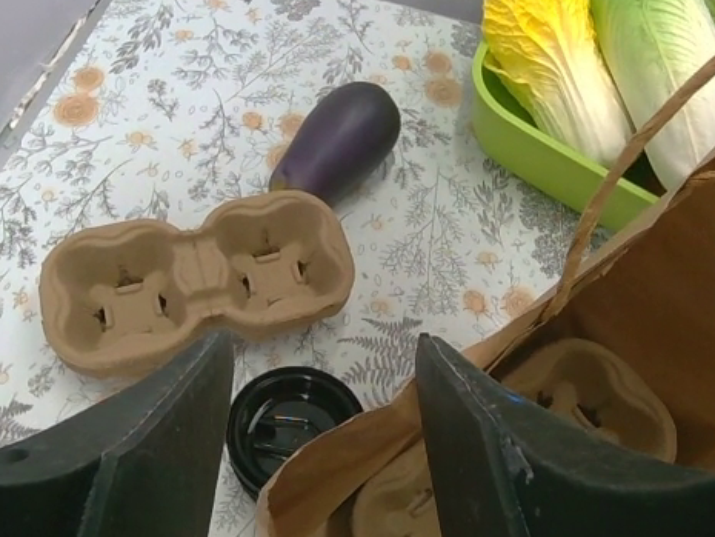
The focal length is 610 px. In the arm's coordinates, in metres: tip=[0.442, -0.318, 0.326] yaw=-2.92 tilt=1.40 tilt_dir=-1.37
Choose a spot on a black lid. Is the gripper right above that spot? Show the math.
Black lid: at (288, 406)
Going straight down, the gripper lands at: (288, 520)
Gap right in the picture ≈ -0.004 m
Gap up in the picture ≈ 0.065 m
Picture right, in the arm's axes = (cos(yaw), sin(yaw)) = (cos(-2.92), sin(-2.92)) = (-0.976, -0.220)
Picture up, in the arm's axes = (-sin(yaw), cos(yaw)) = (0.220, -0.976)
Move = gap right · picture right + gap up · picture up = -0.004 · (-0.976, -0.220) + 0.065 · (0.220, -0.976) = (0.018, -0.063) m
New position = tip + move = (0.442, -0.318) + (0.018, -0.063) = (0.460, -0.381) m
Distance to move = √(0.018² + (-0.063)²) = 0.066 m
Lined up (within 0.02 m)? 0.066 ≥ 0.02, so no
